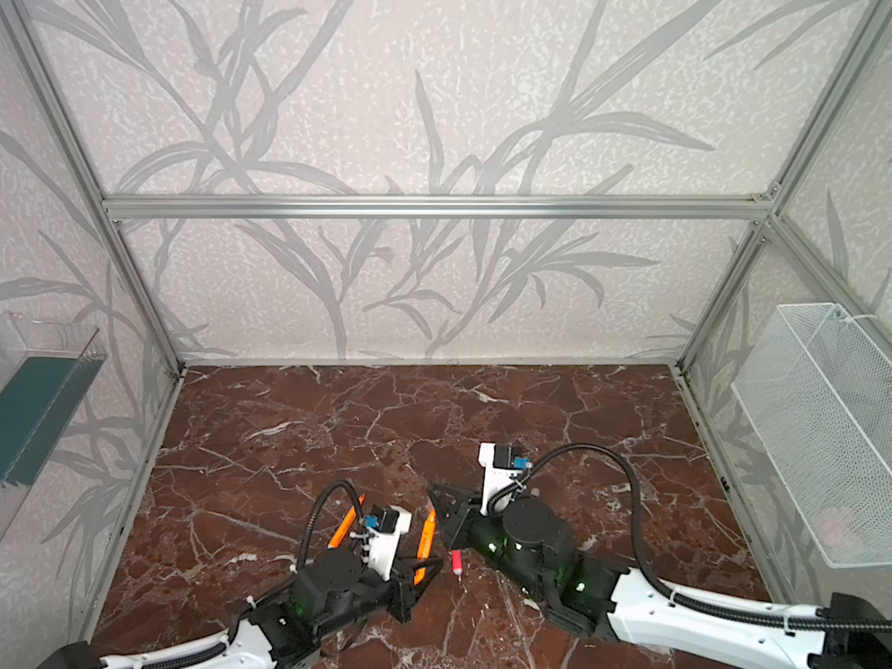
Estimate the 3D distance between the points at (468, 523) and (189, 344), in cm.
86.0
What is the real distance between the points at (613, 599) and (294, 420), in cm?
75.0
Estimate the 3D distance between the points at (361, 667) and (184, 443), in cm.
57.2
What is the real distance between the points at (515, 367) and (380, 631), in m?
0.66
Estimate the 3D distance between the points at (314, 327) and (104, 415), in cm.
45.6
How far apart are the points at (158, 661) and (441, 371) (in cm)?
85.8
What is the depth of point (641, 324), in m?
1.21
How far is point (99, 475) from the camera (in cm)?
99.7
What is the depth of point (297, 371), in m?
1.23
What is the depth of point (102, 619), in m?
0.87
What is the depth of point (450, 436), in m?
1.11
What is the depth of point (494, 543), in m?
0.65
